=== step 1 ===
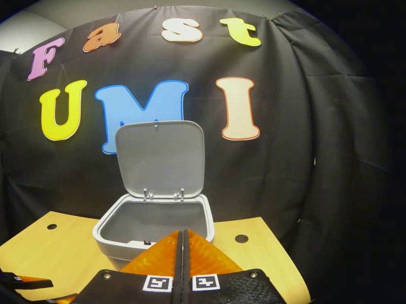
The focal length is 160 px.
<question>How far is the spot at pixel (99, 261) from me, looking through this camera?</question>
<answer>The depth is 32.0 centimetres.</answer>
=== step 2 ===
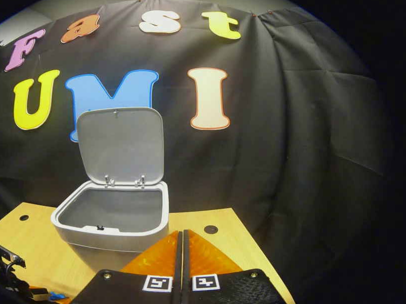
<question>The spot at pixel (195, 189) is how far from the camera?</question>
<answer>67.3 centimetres.</answer>
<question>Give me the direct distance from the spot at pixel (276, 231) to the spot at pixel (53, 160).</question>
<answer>Around 117.0 centimetres.</answer>
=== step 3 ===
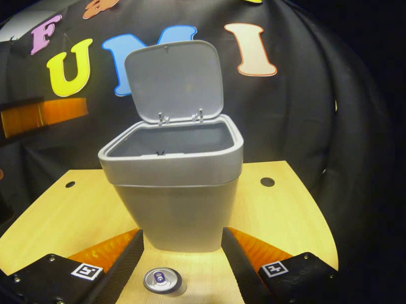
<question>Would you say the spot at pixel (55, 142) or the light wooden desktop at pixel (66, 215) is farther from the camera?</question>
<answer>The spot at pixel (55, 142) is further away.</answer>
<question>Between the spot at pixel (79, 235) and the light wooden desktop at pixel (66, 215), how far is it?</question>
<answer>approx 13.4 centimetres</answer>
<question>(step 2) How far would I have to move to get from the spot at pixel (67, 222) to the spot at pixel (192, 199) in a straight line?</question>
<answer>54.4 centimetres or so.</answer>
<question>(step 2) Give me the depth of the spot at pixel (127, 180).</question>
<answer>About 35.0 centimetres.</answer>
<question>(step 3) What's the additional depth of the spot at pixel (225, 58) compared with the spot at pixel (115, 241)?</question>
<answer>38.5 centimetres more distance.</answer>
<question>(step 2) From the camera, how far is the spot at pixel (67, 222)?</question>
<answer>Roughly 18.4 centimetres from the viewpoint.</answer>
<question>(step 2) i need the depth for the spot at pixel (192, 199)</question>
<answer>About 68.1 centimetres from the camera.</answer>
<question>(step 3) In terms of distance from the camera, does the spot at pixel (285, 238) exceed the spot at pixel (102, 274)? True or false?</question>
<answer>true</answer>
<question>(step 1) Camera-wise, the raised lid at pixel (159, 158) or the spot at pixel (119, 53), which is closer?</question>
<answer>That's the raised lid at pixel (159, 158).</answer>
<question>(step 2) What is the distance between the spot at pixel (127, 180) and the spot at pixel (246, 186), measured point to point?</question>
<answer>About 56.5 centimetres apart.</answer>
